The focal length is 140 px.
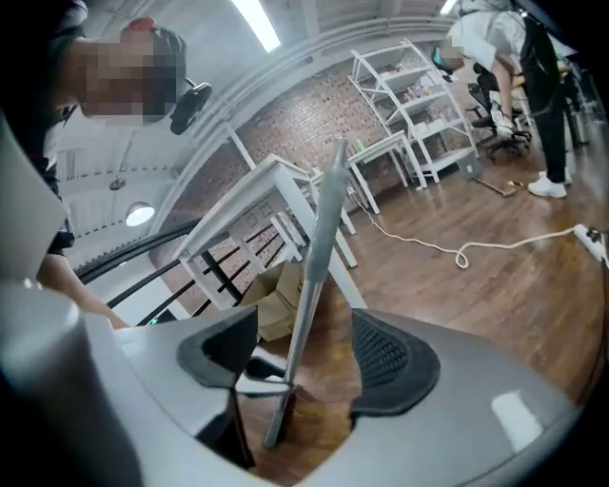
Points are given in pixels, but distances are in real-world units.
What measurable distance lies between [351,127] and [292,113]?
0.922m

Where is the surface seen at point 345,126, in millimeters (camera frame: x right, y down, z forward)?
(573, -1658, 1749)

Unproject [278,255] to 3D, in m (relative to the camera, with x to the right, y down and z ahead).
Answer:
(-0.398, 0.233, 1.969)

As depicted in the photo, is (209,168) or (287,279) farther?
(209,168)

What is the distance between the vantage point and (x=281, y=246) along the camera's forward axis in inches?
84.18

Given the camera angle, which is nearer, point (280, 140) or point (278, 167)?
point (278, 167)

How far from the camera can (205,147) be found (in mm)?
1977

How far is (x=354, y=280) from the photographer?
0.880 m

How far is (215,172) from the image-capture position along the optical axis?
89.33 inches

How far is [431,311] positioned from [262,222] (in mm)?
981

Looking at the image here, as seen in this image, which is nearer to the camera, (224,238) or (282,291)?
(282,291)

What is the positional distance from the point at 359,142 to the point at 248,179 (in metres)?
1.942

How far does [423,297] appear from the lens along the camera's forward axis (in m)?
0.490

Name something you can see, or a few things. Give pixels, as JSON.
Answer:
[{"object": "pole", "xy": [310, 267]}]

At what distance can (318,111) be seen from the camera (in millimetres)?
1725

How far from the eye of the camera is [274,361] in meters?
0.601

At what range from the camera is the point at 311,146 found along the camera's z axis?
1941mm

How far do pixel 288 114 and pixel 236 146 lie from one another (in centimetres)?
102.5
